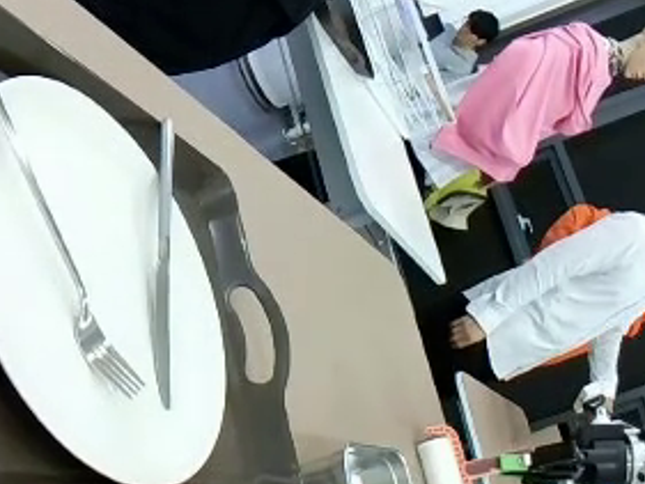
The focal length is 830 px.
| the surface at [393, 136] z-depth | 1915mm. |
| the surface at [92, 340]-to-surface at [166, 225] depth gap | 114mm. |
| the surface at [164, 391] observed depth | 503mm. |
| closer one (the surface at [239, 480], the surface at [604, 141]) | The surface at [239, 480]. |
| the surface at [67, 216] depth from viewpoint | 471mm. |
